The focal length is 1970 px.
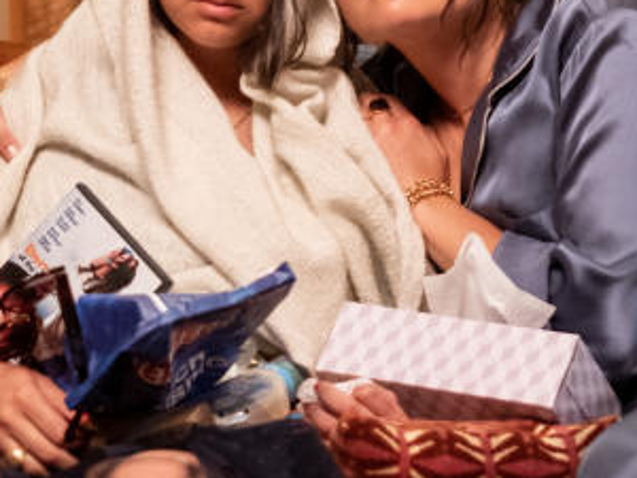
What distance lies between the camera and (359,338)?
2.02 metres

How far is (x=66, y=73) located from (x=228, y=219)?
0.92ft

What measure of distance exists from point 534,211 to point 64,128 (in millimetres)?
538

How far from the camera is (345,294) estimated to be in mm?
2207

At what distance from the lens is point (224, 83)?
2334mm

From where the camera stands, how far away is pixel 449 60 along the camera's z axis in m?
2.25

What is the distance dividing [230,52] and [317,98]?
128mm

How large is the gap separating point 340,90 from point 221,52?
155mm

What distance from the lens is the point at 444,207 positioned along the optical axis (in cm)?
219

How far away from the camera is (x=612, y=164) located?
204 cm

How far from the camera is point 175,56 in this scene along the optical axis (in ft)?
7.47

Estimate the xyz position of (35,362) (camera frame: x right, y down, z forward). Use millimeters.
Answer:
(-284, 125, 1974)

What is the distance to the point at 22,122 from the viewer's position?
2.30 meters

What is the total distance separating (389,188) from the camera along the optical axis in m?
2.20

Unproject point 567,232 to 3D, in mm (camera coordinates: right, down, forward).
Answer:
(253, -8, 2071)

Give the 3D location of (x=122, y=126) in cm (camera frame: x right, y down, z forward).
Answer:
(-23, -13, 226)

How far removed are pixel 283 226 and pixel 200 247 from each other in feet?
0.31

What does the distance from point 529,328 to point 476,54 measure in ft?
1.26
